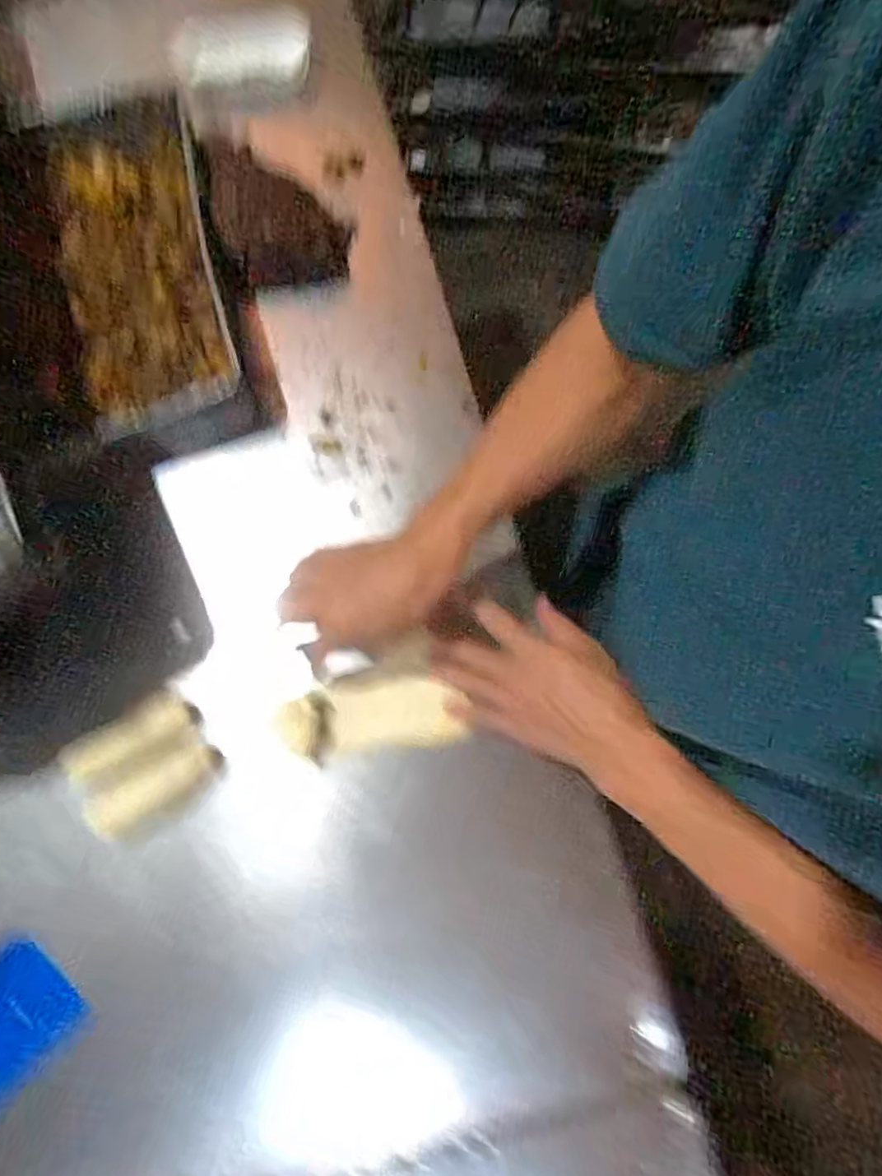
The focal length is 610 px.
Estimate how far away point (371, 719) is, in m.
0.497
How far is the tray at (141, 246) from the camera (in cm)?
57.9
